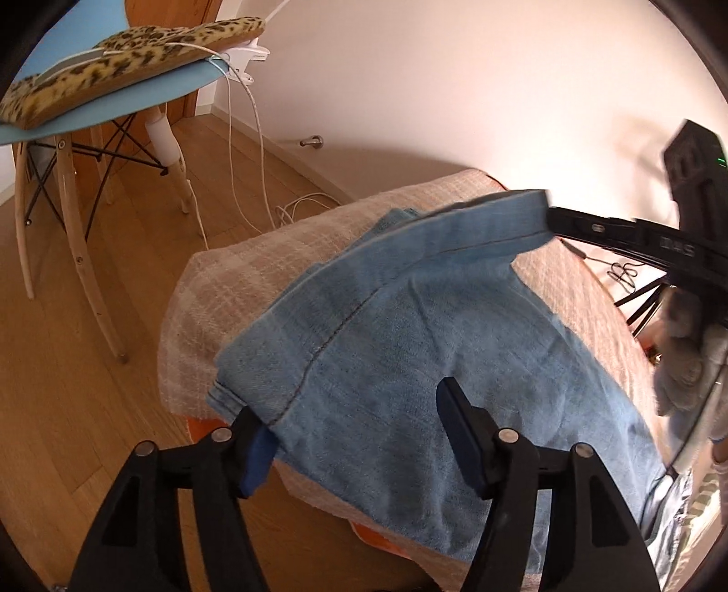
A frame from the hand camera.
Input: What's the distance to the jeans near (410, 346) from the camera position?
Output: 146 mm
